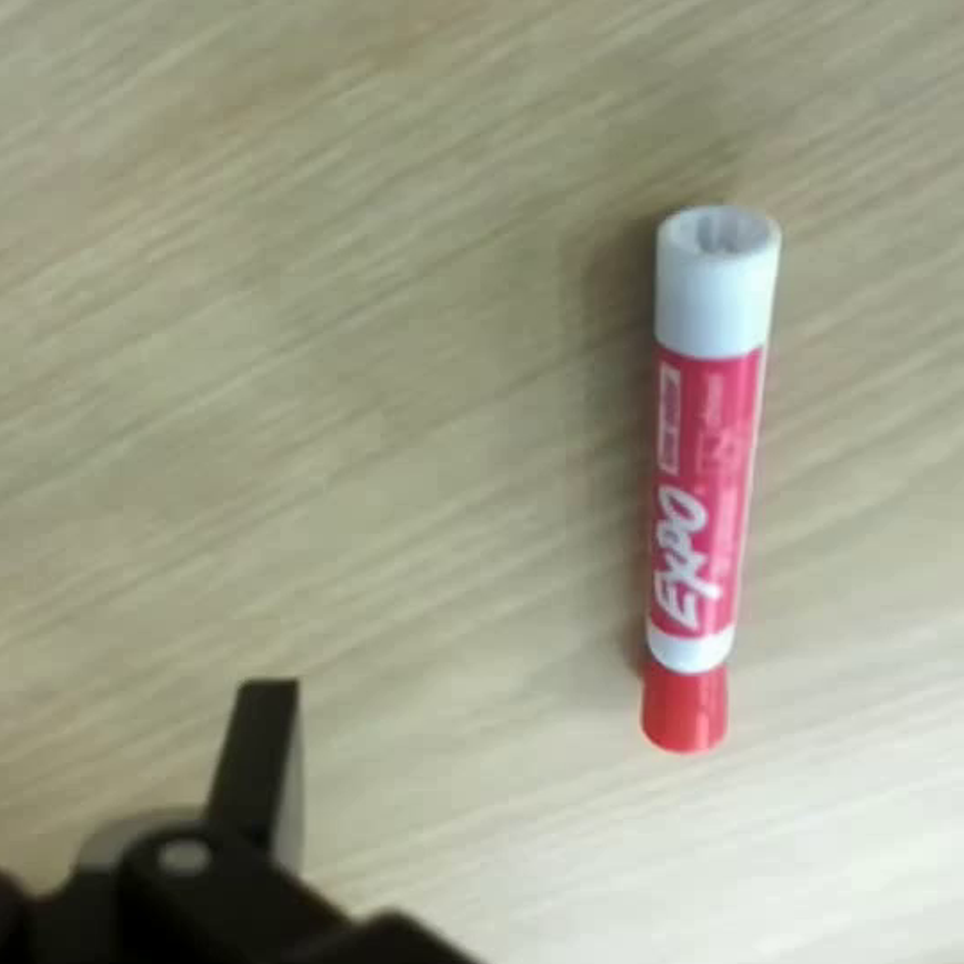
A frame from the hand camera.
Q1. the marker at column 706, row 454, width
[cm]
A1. ~1.7 centimetres

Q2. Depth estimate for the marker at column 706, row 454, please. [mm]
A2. ~218 millimetres

